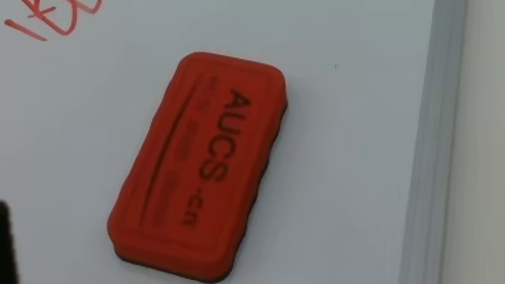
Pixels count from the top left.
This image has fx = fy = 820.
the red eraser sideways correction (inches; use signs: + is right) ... -1.6
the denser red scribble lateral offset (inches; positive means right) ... -5.4
